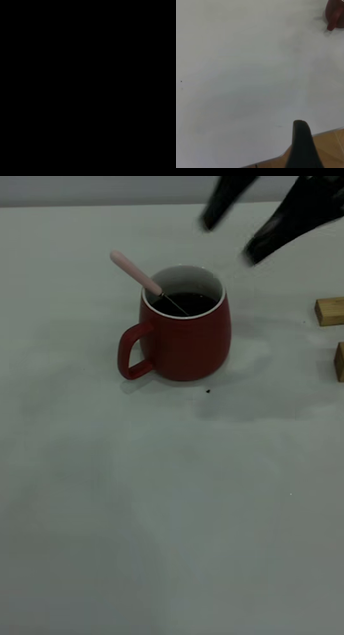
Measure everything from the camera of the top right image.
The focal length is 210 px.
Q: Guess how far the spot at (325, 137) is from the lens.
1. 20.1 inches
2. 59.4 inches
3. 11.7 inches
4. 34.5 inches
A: 2. 59.4 inches
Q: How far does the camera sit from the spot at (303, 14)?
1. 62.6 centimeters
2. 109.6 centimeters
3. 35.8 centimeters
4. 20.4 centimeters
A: 1. 62.6 centimeters
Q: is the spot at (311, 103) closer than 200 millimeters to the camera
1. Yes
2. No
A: 2. No
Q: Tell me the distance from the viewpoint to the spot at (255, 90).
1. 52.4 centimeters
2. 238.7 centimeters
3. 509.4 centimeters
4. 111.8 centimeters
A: 1. 52.4 centimeters
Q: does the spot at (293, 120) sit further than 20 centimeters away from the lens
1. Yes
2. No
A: 1. Yes
